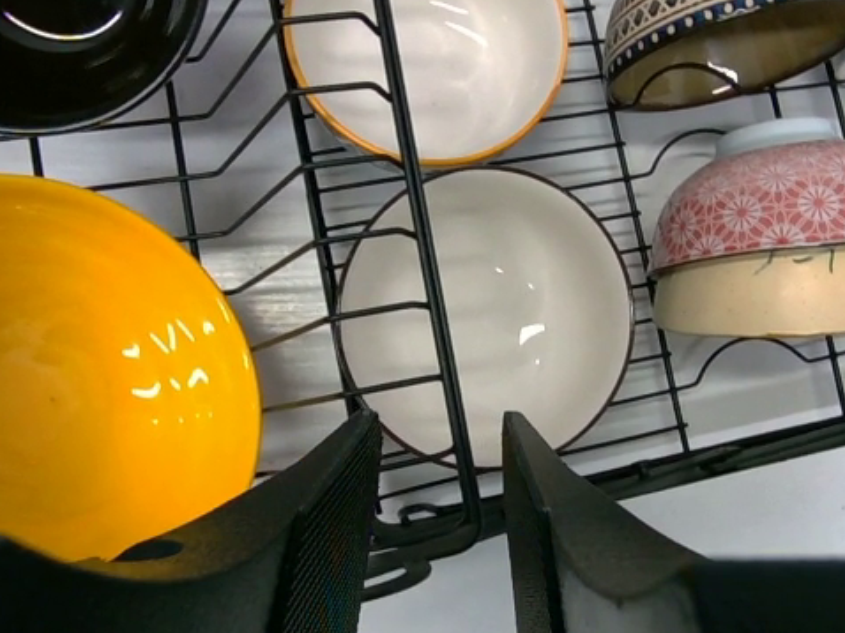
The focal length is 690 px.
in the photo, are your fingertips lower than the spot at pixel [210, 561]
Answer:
no
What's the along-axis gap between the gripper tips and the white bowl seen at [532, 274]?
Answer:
13.1 cm
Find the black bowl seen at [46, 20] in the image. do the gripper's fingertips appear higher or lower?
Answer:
lower
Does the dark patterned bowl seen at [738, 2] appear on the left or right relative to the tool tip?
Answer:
right
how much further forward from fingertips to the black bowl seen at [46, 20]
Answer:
15.3 cm
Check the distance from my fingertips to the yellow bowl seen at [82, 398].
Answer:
13.7 cm
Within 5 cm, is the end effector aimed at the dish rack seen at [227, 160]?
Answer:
no
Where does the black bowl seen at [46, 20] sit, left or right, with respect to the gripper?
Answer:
left
